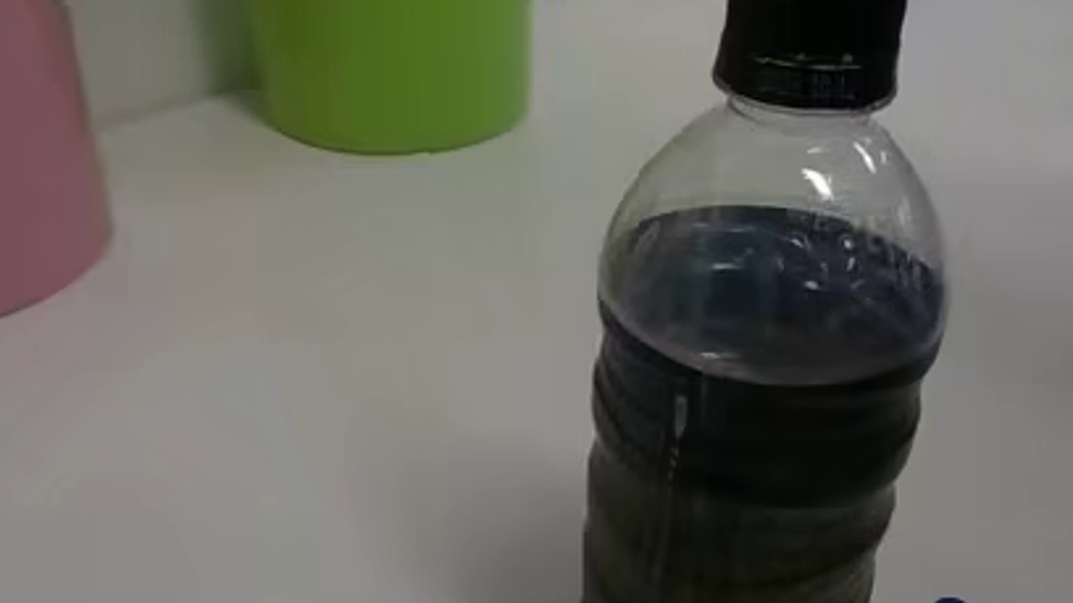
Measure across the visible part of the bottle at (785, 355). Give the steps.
True span: about 6.2 cm
Edges: (603, 344), (929, 364)
Apparent span = sqrt((929 - 603)^2 + (364 - 344)^2) = 327 px
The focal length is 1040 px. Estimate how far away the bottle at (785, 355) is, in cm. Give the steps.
Depth = focal length * true span / apparent span = 1040 * 6.2 / 327 = 19.7 cm
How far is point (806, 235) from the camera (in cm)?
18.1
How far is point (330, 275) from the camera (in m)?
0.451
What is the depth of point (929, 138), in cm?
57.5
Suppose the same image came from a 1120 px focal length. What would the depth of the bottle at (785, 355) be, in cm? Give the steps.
Depth = focal length * true span / apparent span = 1120 * 6.2 / 327 = 21.2 cm
